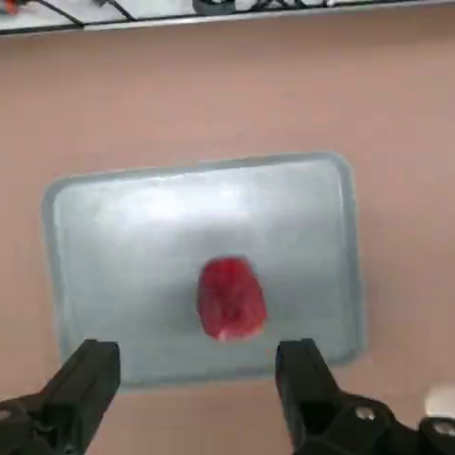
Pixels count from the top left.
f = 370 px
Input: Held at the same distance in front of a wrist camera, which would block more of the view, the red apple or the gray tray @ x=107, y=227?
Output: The gray tray.
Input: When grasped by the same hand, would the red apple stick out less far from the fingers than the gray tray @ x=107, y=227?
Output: Yes.
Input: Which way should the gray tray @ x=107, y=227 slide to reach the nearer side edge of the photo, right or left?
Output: Left.
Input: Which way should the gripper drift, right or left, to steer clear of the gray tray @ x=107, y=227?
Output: Right.
